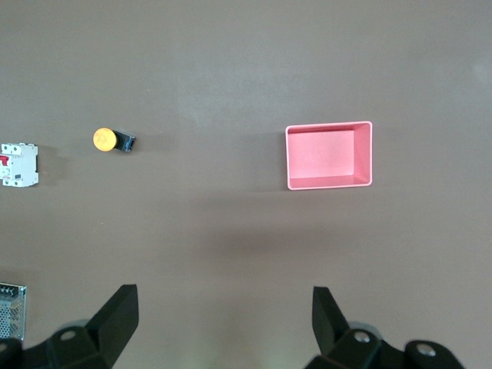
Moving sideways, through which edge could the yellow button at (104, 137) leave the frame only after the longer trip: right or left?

right

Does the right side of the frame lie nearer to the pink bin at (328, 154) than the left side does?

yes

